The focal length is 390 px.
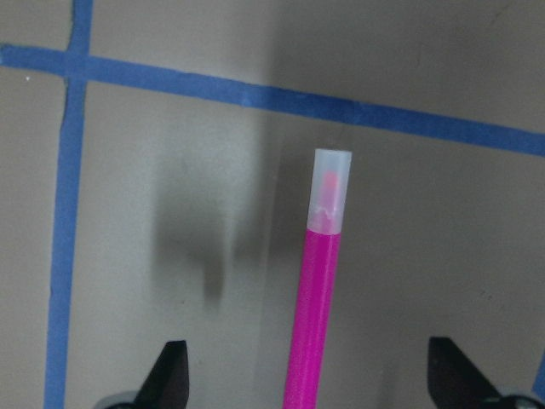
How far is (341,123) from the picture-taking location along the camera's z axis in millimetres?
173

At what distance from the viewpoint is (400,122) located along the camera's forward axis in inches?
6.82

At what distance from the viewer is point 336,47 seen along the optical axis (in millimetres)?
166

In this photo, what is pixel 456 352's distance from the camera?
0.131 m

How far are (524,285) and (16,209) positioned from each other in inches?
9.45

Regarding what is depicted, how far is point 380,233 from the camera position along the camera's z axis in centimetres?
18.3

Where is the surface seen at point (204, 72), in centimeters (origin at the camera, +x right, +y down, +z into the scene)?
(-3.0, -5.7, 16.7)

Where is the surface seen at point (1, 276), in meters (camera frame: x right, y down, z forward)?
(-0.126, 0.033, 0.182)

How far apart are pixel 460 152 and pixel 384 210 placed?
0.137 feet

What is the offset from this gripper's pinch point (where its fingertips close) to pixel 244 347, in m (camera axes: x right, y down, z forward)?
(-0.027, 0.011, 0.032)

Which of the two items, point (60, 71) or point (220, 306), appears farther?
point (220, 306)

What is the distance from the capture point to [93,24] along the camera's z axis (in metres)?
0.161

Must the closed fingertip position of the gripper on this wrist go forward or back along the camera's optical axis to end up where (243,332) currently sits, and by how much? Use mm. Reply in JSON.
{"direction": "forward", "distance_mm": 31}

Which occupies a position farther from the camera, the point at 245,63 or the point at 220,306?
the point at 220,306

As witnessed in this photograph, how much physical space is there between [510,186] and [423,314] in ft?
0.238

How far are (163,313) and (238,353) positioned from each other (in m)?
0.041

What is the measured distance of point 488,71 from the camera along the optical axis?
170 mm

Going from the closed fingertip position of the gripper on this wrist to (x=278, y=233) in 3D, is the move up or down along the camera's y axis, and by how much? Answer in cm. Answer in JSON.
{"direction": "up", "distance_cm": 4.5}

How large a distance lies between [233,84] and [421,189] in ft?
0.315

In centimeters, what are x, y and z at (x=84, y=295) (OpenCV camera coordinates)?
(-8.9, 4.2, 18.4)

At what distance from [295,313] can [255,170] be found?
7.0 cm

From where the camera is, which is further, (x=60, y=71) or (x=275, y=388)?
(x=275, y=388)

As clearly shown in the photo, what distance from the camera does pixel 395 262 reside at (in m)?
0.186

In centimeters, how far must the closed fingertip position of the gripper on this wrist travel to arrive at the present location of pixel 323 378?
4.9

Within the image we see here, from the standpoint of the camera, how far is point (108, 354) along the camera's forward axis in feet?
0.627
